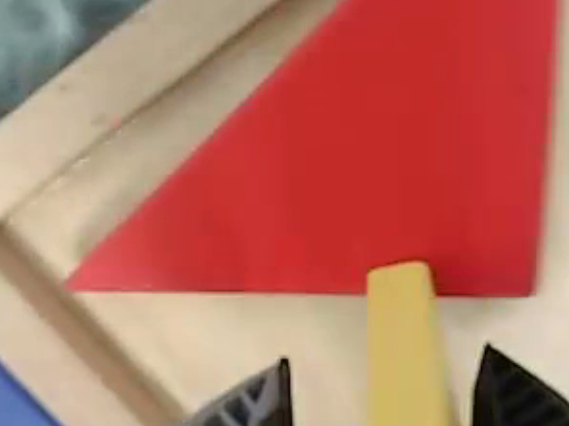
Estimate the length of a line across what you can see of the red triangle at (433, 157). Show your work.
True size ≈ 4.5 cm
Edge pixels: (310, 35), (538, 261)
Apparent size = sqrt((538 - 310)^2 + (261 - 35)^2) = 321 px
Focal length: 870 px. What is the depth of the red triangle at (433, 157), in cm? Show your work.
Depth = focal length * true size / apparent size = 870 * 4.5 / 321 = 12.2 cm
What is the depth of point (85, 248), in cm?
12.6
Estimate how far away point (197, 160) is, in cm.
12.0
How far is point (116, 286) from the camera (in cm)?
12.4
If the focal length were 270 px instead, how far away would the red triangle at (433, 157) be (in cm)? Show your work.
Depth = focal length * true size / apparent size = 270 * 4.5 / 321 = 3.8 cm
